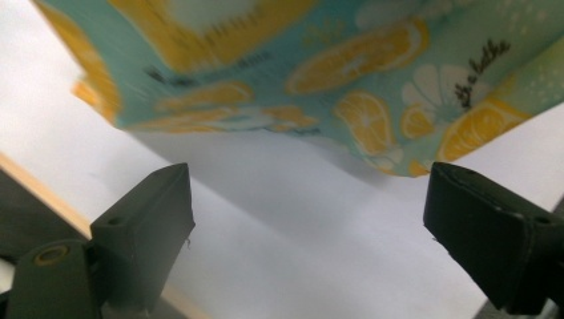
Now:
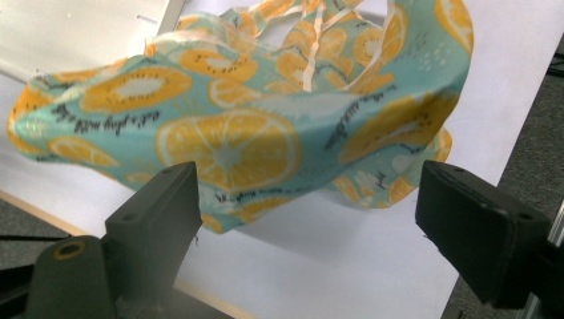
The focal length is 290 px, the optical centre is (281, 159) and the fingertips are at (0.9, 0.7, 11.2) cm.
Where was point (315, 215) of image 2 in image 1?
[307, 178]
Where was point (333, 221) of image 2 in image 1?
[328, 190]
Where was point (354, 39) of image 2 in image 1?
out of view
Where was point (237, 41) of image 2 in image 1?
out of view
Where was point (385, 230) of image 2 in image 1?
[395, 218]
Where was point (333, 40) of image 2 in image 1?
out of view
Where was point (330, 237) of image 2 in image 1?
[323, 216]
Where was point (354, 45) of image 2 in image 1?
out of view
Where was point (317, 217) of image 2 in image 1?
[307, 179]
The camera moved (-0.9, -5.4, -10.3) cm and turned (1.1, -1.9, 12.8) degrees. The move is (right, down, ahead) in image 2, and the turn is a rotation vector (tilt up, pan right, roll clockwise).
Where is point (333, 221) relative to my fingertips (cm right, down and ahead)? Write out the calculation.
Match in image 1: (328, 190)
Lens distortion: small
Corrected for the turn = (328, 190) rotated by (-1.1, 1.9, -12.8) degrees = (344, 183)
Parallax in y = 183 - 221 = -38 px
Pixels from centre = 183 - 159 = 24 px
Depth = (focal length * move down - pixels from centre * move ahead) / parallax = (290 * (-5.4) - 24 * (-10.3)) / (-38) = (-1566 - (-247.2)) / (-38) = -1318.8 / (-38) = 34.7 cm
Right of the camera = (x - centre x) * depth / focal length = (333 - 281) * 34.7 / 290 = 6.2 cm
Down from the camera = (y - centre y) * depth / focal length = (221 - 159) * 34.7 / 290 = 7.4 cm
From the fingertips = (right, down, depth) - fingertips = (6.2, 7.4, 34.7) - (0.9, 0.7, 11.2) = (5.3, 6.7, 23.5) cm
Would closing now pinch that exact spot? no
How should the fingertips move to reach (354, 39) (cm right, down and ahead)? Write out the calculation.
Match in image 1: out of view, so can't triangulate
Estimated depth: about 31.5 cm
Right of the camera = (x - centre x) * depth / focal length = (354 - 281) * 31.5 / 290 = 7.9 cm
Down from the camera = (y - centre y) * depth / focal length = (39 - 159) * 31.5 / 290 = -13.0 cm
From the fingertips = (right, down, depth) - fingertips = (7.9, -13.0, 31.5) - (0.9, 0.7, 11.2) = (7.0, -13.7, 20.3) cm
Would closing now pinch that exact spot? no
